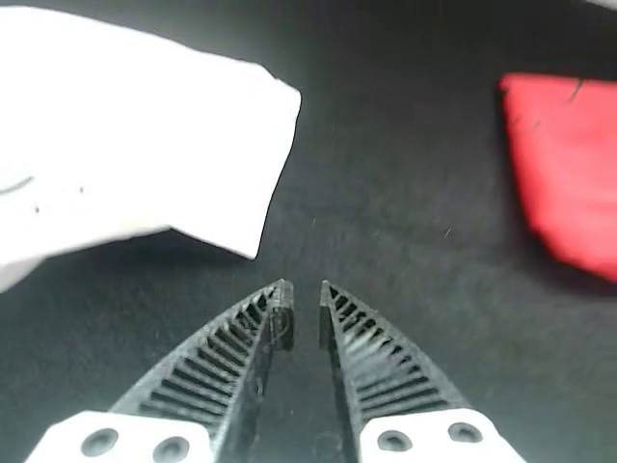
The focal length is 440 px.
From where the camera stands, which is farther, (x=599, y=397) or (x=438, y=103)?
(x=438, y=103)

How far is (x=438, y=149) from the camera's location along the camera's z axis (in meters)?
0.290

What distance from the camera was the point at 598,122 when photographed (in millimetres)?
290

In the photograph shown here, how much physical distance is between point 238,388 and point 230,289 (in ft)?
0.446

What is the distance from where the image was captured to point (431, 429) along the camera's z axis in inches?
3.01

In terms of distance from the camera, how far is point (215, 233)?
0.227m

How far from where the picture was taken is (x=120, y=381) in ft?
0.648

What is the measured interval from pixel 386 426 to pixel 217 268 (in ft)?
0.536

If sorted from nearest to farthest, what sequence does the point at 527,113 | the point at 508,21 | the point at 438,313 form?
the point at 438,313 < the point at 527,113 < the point at 508,21

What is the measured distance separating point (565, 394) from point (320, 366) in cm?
12.9

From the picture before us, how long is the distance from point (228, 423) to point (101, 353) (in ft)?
0.476

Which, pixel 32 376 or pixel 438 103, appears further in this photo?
pixel 438 103

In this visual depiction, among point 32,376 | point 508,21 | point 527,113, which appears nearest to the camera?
point 32,376

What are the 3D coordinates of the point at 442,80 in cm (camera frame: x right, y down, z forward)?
(10.1, -10.6, 32.2)

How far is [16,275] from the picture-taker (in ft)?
0.696

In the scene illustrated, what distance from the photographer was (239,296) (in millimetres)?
224

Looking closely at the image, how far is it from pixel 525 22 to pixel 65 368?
0.416 metres

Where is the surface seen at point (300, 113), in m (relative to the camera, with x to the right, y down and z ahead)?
(-0.002, -0.073, 0.288)

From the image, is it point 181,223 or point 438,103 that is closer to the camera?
point 181,223

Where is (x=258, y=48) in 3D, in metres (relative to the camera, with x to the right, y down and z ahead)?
(-0.032, -0.124, 0.310)

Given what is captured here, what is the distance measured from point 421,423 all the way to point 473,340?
0.561 ft

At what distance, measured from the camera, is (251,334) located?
109mm

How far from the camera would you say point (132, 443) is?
0.072m
